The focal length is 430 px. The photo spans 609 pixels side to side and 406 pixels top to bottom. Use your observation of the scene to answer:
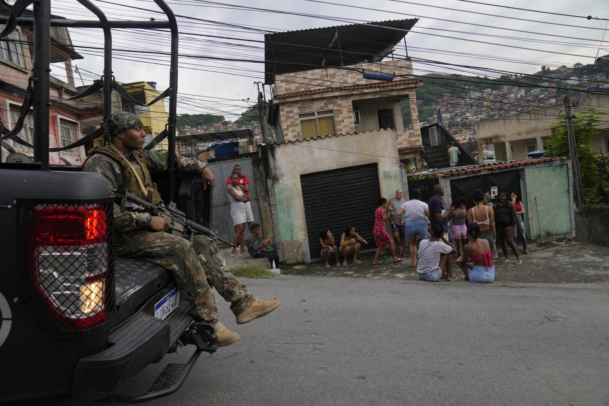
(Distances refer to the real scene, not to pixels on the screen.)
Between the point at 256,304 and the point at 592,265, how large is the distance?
10.2 m

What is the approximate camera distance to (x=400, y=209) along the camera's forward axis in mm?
10539

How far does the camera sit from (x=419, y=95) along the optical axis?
6219cm

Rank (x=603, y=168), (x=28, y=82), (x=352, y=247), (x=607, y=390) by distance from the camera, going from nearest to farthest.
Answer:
(x=28, y=82) → (x=607, y=390) → (x=352, y=247) → (x=603, y=168)

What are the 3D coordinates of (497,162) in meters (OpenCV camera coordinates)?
(6.47, -1.36, 14.45)

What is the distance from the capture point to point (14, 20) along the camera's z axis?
219 cm

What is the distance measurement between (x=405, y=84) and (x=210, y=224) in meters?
21.0

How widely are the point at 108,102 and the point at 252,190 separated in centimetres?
937

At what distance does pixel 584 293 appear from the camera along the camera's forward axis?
7.18 metres

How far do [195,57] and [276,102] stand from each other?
10.9m

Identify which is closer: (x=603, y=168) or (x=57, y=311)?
(x=57, y=311)

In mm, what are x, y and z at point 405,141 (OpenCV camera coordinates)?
(5611, -3380, 23828)

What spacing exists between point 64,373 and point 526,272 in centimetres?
996

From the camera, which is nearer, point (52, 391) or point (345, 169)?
point (52, 391)

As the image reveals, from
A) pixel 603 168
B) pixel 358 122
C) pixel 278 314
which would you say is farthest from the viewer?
pixel 358 122

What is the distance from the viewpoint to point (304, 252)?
454 inches

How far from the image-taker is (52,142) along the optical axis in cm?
445

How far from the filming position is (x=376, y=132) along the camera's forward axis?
459 inches

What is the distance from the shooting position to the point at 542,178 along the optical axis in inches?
529

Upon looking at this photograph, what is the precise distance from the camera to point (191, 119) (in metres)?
27.5

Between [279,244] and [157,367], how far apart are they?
26.0 feet

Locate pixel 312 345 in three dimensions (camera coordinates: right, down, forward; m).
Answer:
(0.07, 1.35, 4.08)

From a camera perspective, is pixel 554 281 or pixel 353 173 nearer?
pixel 554 281
